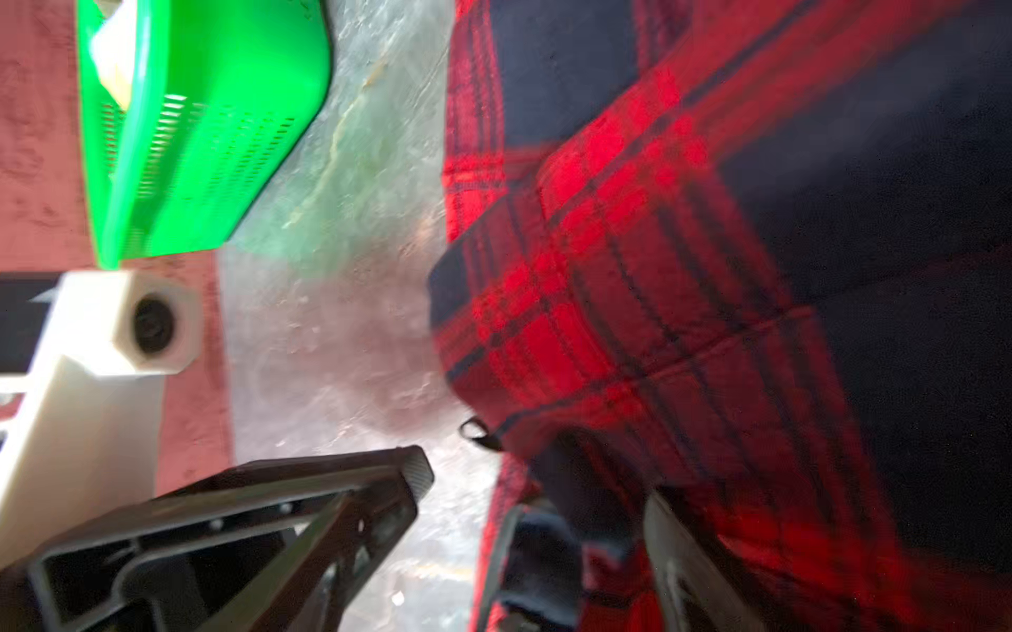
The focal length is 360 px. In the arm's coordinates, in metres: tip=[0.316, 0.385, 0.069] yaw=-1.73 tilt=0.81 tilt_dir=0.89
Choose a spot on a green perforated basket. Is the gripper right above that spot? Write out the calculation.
Green perforated basket: pixel (233, 60)
Going straight down, the gripper lands at: (593, 437)
Gap right in the image ≈ -0.179 m
Gap up in the image ≈ 0.165 m
Image right, in the arm's axes = (cos(yaw), sin(yaw)) = (cos(-1.73), sin(-1.73)) = (-0.159, -0.987)
Image up, in the arm's axes = (-sin(yaw), cos(yaw)) = (0.987, -0.159)
Move = gap right × image right + gap up × image up = -0.179 × (-0.159, -0.987) + 0.165 × (0.987, -0.159) = (0.191, 0.150) m
Target = tip + move = (0.316, 0.385) + (0.191, 0.150) = (0.507, 0.535) m
Distance to move = √(0.191² + 0.150²) = 0.243 m
Lined up (within 0.02 m)? 0.243 ≥ 0.02, so no
